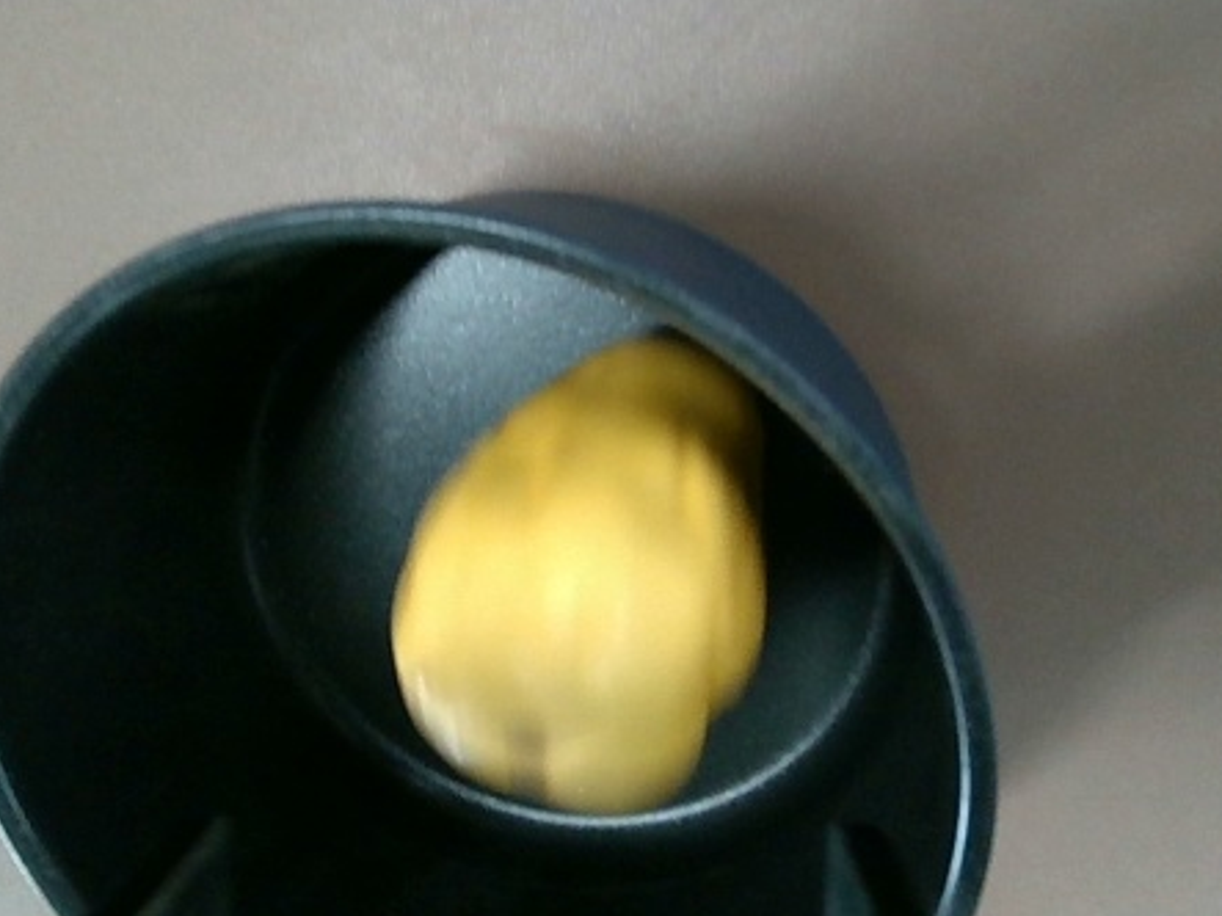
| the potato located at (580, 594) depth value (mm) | 164 |
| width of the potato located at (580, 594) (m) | 0.06 |
